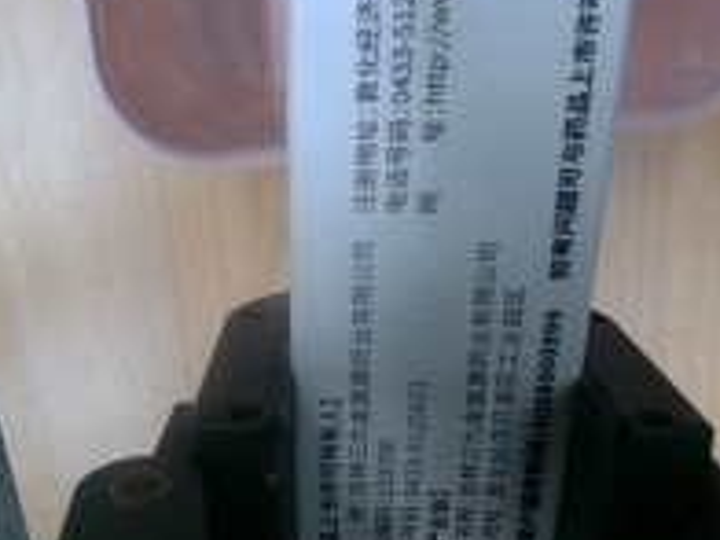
Given the medicine carton located at (457, 255) and the point at (1, 497), return the one closer to the camera. Answer in a sentence.
Of the medicine carton located at (457, 255) and the point at (1, 497), nearest the camera position is the medicine carton located at (457, 255).
Please compute the straight-line distance between the point at (630, 119) and the medicine carton located at (457, 255). Answer in a sentence.
The estimated distance from the medicine carton located at (457, 255) to the point at (630, 119) is 13.0 cm.
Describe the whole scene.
A black gripper has a white box printed with dark Chinese text between its jaws. Behind it, a pinkish container with a pale rim sits on a light wooden surface. The picture is somewhat blurry, and the text runs sideways.
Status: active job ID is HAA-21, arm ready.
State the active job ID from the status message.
The active job ID is HAA-21.
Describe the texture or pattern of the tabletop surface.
Light wood grain
Which sits in front relative to the camera, the point at (630, 119) or the point at (457, 49)? Answer in a sentence.
In this photo, of the point at (630, 119) and the point at (457, 49), the one closer to the camera is the point at (457, 49).
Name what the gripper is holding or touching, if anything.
A white medicine box with Chinese text
Quick one: the point at (567, 229) or the point at (75, 424), which is farther out from the camera? Answer in a sentence.
Measured from the camera, the farther of the point at (75, 424) and the point at (567, 229) is the point at (75, 424).
